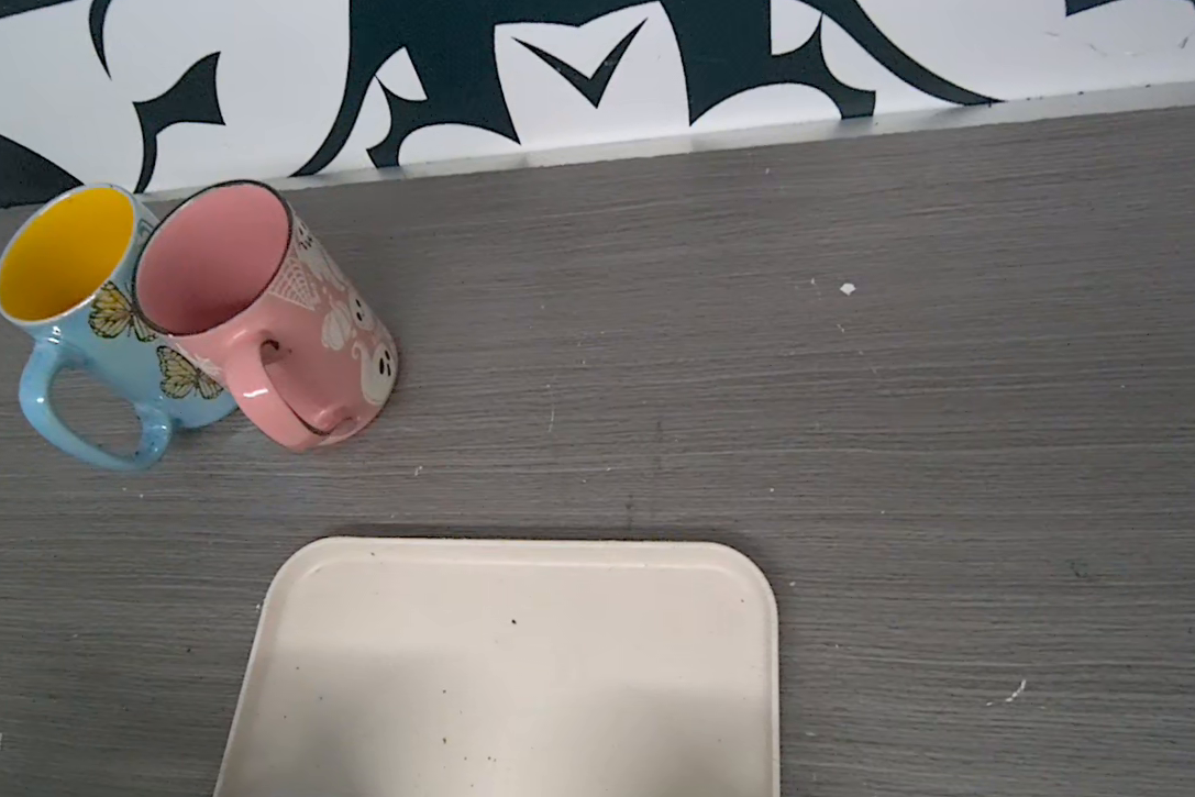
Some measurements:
[request] Is the pink mug narrow enough for the fingers, given they open to 0.1 m? (Y/N)
[reply] Y
[request] When the teal handle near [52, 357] is moved to the beige tray near [528, 700], does it go right or left in the photo?
[reply] Right
[request] what move in the camera's directions, left/right, up/down and forward/back, gets the pink mug near [272, 325] to where the beige tray near [528, 700] is?
[reply] 0.120 m to the right, 0.169 m down and 0.007 m forward
[request] Up or down in the image: which way must the beige tray near [528, 700] move to reach the teal handle?
[reply] Up
